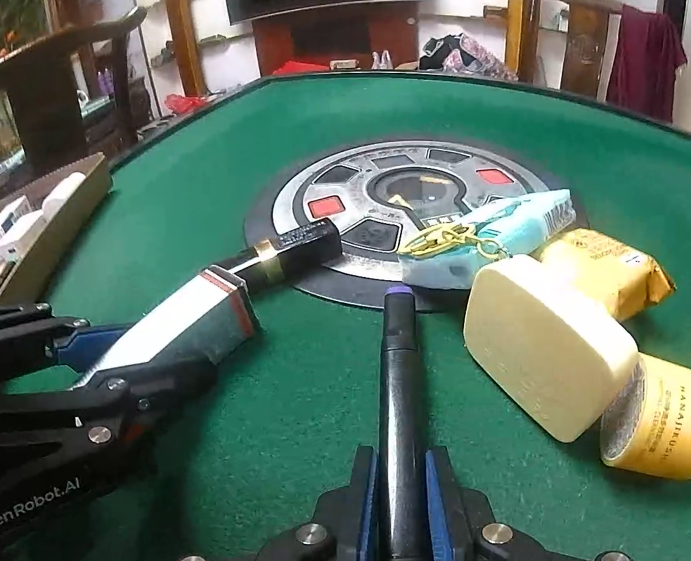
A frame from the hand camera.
Prompt: Length of the straight line joining the spot at column 388, row 135 and the marker near column 398, row 401?
Response: 11.4 inches

Prompt: which one closer to camera, the spot at column 187, row 265 or the marker near column 398, row 401?
Response: the marker near column 398, row 401

Prompt: How far is the spot at column 530, row 228 from me, looking through this camera?
Response: 5.8 inches

Prompt: Tell me which of the spot at column 174, row 415 and the spot at column 523, row 454 sits nearer to the lens.
Response: the spot at column 523, row 454

